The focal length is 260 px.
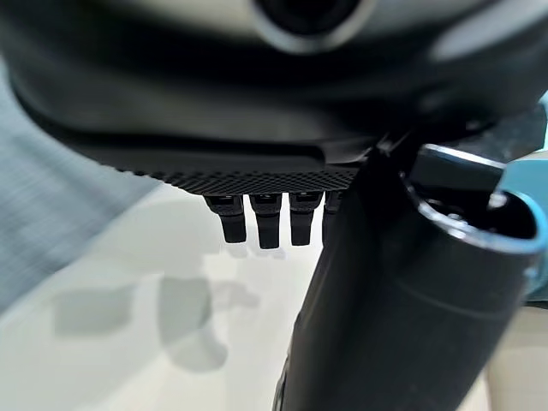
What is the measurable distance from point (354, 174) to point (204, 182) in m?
0.046

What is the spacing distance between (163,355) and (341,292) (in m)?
0.150

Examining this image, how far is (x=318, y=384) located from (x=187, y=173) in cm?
6.7

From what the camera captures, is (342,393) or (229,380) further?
(229,380)

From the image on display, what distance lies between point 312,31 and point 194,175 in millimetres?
48

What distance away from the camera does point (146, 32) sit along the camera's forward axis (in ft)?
0.135

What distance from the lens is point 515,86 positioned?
0.049 meters

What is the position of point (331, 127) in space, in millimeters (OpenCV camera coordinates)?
(10, -19, 56)

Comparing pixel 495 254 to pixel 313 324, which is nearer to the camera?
pixel 495 254

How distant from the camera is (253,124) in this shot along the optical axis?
55 mm

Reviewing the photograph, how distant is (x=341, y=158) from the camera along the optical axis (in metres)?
0.065

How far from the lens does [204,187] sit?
8.7 cm

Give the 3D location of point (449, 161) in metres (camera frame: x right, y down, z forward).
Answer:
(0.033, -0.011, 0.052)

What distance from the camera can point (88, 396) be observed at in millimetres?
138

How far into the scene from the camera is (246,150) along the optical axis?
2.41 inches

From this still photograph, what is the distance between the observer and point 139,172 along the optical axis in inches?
2.78

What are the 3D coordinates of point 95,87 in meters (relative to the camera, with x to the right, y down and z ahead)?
(-0.035, -0.024, 0.048)

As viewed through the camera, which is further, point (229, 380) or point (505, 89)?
point (229, 380)

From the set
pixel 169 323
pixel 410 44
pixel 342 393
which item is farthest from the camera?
pixel 169 323

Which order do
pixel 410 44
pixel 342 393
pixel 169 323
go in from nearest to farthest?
pixel 410 44, pixel 342 393, pixel 169 323

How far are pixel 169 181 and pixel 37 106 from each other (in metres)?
0.033

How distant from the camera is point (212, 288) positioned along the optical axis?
189mm

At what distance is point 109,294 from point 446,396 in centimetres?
17.4
